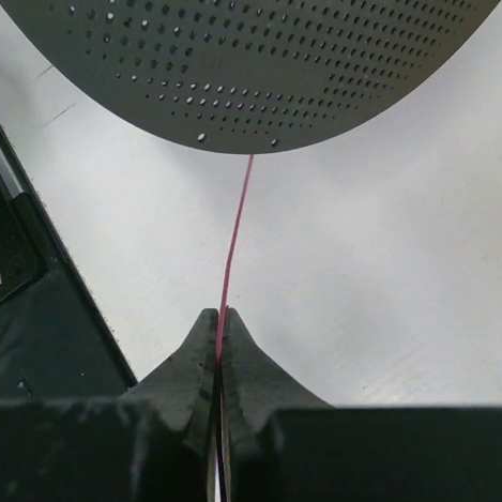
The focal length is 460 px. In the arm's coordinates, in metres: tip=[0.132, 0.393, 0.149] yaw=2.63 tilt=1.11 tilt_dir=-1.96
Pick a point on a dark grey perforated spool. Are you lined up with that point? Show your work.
Dark grey perforated spool: pixel (255, 75)
Where the gripper would land if lowered vertically: (275, 336)
Gap right in the image ≈ 0.017 m (measured parallel to the ground, though from here the point appears left of the landing spot)
Gap up in the image ≈ 0.067 m
Image right, in the arm's axes = (cos(yaw), sin(yaw)) = (cos(2.63), sin(2.63)) = (-0.872, 0.490)
Image up, in the arm's axes = (-sin(yaw), cos(yaw)) = (-0.490, -0.872)
Move = gap right · image right + gap up · image up = 0.017 · (-0.872, 0.490) + 0.067 · (-0.490, -0.872) = (-0.048, -0.050) m
Target = tip + move = (0.132, 0.393) + (-0.048, -0.050) = (0.084, 0.343) m
Distance to move = √((-0.048)² + (-0.050)²) = 0.069 m
Lined up (within 0.02 m)? 0.069 ≥ 0.02, so no
